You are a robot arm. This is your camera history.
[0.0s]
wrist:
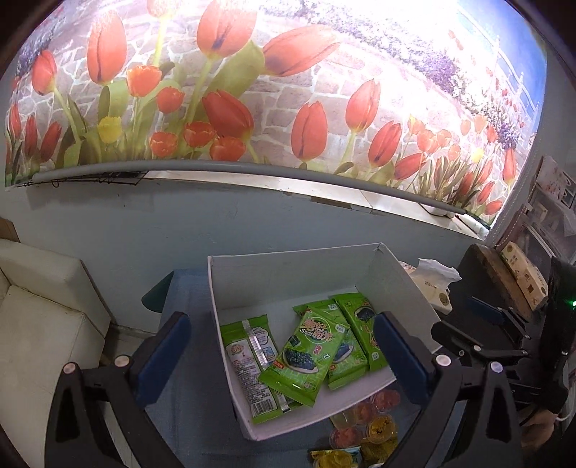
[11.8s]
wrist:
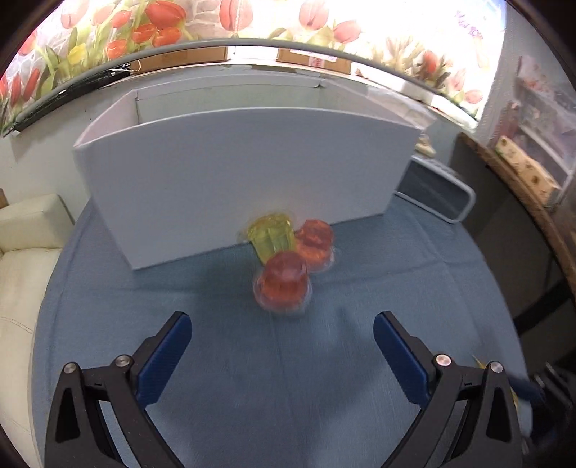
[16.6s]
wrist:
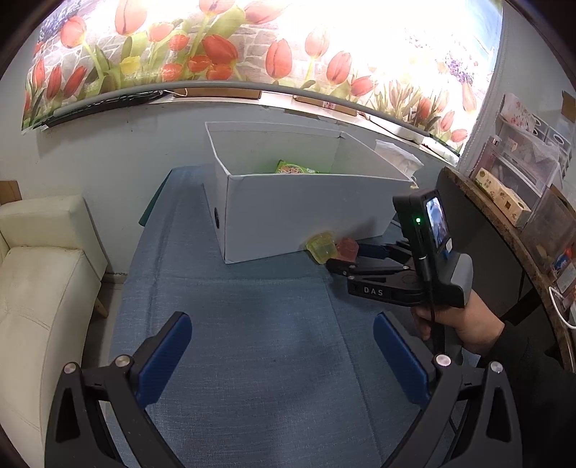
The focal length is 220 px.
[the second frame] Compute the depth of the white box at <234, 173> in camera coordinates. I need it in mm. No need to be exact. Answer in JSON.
{"answer_mm": 137}

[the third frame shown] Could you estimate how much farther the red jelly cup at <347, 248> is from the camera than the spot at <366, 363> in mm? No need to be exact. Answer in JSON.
{"answer_mm": 86}

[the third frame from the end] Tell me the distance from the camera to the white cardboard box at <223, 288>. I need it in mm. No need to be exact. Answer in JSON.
{"answer_mm": 294}

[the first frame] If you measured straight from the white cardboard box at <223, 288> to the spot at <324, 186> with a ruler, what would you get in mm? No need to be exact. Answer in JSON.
{"answer_mm": 301}

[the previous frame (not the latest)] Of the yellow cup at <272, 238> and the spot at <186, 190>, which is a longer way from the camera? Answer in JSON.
{"answer": "yellow cup at <272, 238>"}

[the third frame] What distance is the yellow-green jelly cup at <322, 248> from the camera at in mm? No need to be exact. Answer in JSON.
{"answer_mm": 286}

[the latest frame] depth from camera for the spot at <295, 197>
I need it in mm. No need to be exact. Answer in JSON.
{"answer_mm": 229}

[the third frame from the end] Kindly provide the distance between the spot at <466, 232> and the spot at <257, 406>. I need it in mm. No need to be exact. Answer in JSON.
{"answer_mm": 741}

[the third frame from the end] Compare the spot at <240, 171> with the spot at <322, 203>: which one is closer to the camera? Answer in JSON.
{"answer": "spot at <240, 171>"}

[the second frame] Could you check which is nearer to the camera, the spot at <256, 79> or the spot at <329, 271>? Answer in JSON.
{"answer": "spot at <329, 271>"}

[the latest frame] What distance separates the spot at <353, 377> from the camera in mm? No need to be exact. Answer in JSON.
{"answer_mm": 193}

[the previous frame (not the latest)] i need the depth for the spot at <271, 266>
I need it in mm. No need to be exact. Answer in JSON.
{"answer_mm": 149}

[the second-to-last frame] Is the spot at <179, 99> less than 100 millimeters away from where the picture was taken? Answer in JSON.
{"answer": false}

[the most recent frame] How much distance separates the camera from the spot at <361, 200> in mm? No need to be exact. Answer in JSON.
{"answer_mm": 277}

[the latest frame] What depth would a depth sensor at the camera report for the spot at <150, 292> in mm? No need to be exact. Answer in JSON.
{"answer_mm": 214}

